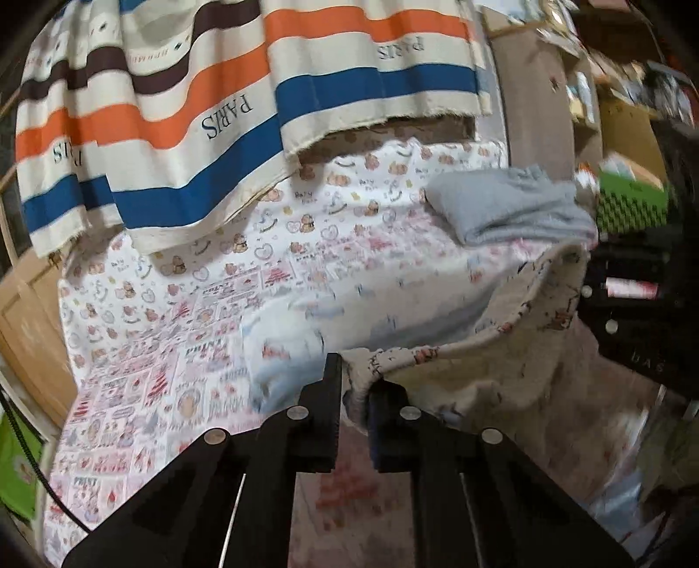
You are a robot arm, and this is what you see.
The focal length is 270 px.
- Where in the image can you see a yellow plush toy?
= Not in view
- How far off is the patterned bed sheet near x=184, y=315 from whoever took this picture? [centimetres]
= 36.2
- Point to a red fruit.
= Red fruit not visible
- What's the distance from my viewpoint to the surface at x=169, y=455? [centimetres]
= 15.6
- Compute the depth of the surface at x=322, y=98 in camera coordinates. [centimetres]
= 34.8
